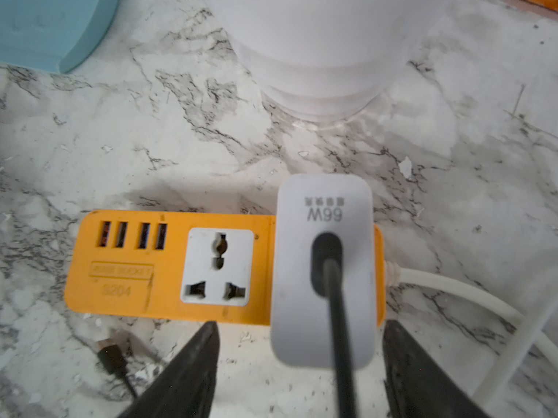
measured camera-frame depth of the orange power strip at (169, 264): 12.1 cm
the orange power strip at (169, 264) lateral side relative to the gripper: Left
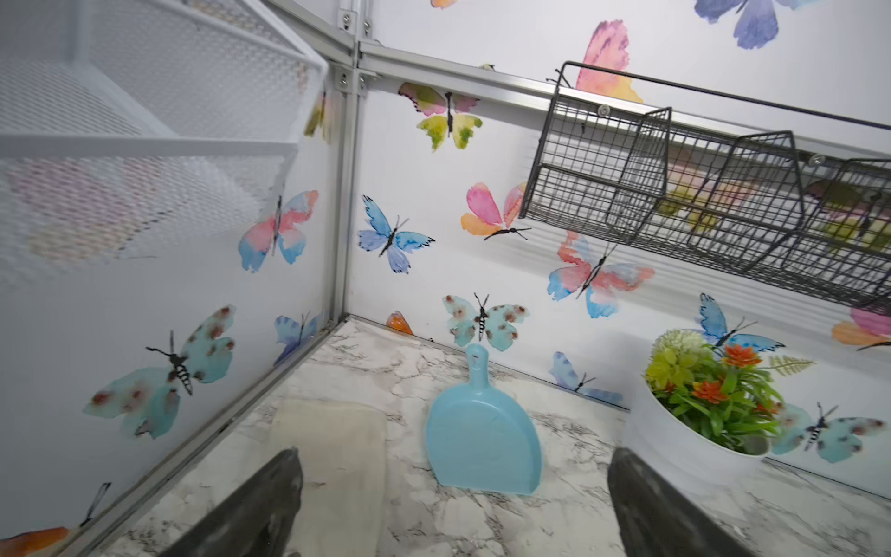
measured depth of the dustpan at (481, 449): 38.1 cm
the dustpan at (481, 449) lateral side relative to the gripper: Right
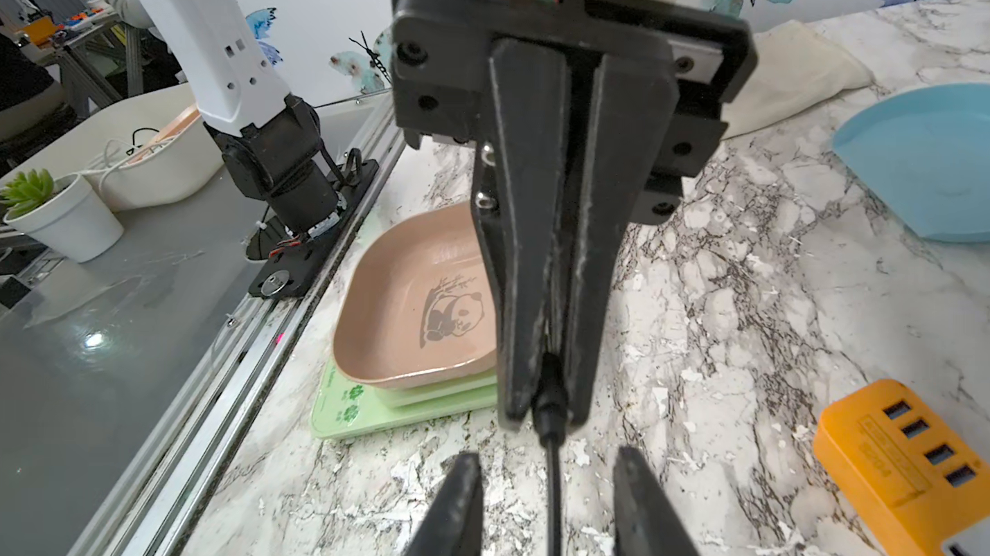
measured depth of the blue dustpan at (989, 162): 34.2 cm
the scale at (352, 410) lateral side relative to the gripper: Left
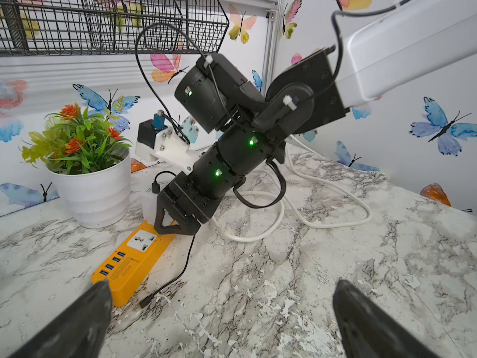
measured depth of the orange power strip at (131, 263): 30.6 cm
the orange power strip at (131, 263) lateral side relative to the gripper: Left
